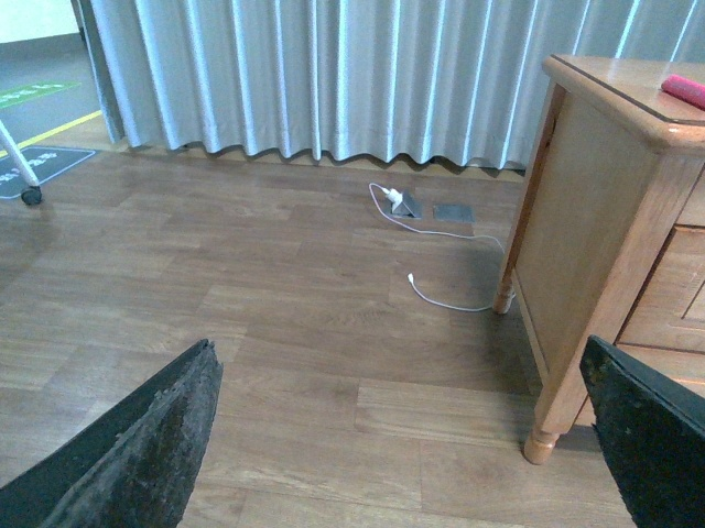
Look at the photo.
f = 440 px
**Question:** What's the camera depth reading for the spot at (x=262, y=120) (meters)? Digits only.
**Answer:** 1.65

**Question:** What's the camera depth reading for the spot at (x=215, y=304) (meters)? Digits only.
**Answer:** 0.99

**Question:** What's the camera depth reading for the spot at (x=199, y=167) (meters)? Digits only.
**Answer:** 1.62

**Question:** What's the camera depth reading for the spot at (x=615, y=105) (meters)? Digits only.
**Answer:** 0.45

